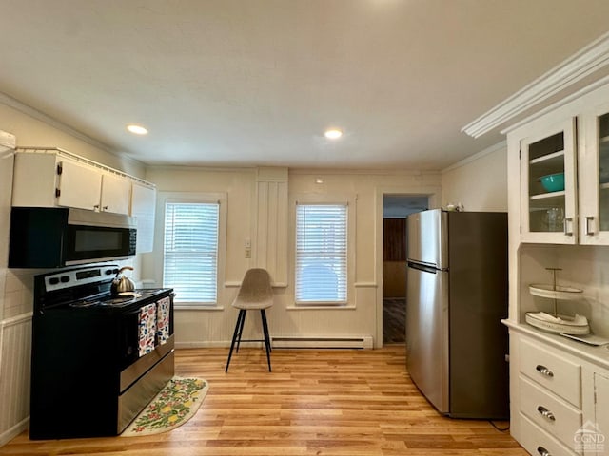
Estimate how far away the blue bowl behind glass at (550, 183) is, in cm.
172.5
